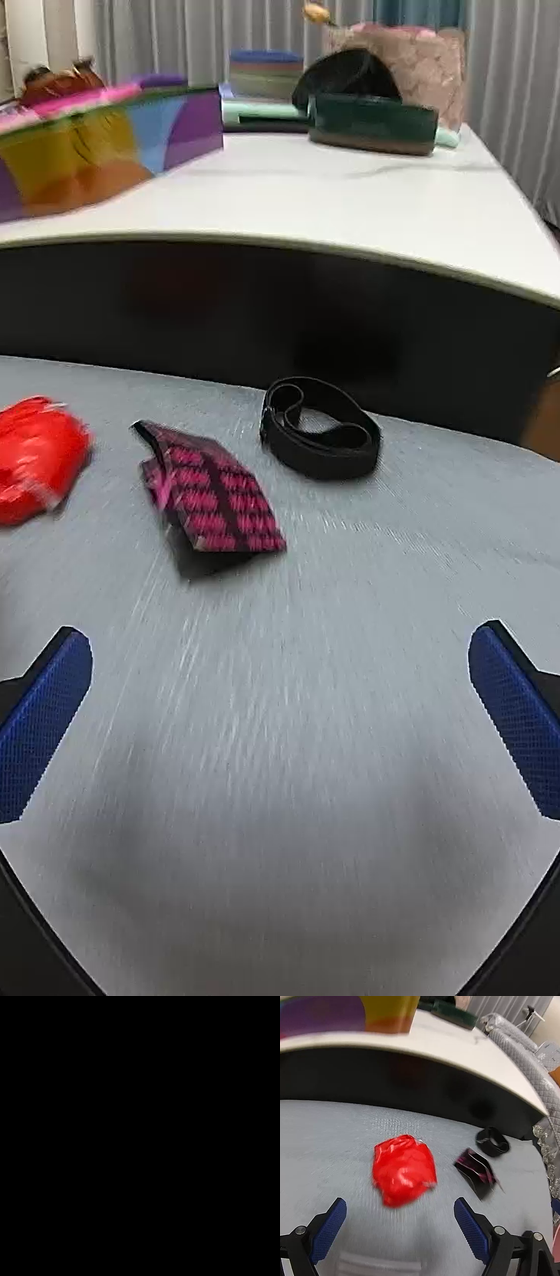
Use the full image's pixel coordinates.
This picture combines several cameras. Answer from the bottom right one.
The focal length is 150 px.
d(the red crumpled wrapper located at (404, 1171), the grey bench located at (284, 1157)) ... 15.5 centimetres
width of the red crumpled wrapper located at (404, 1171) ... 7.4 centimetres
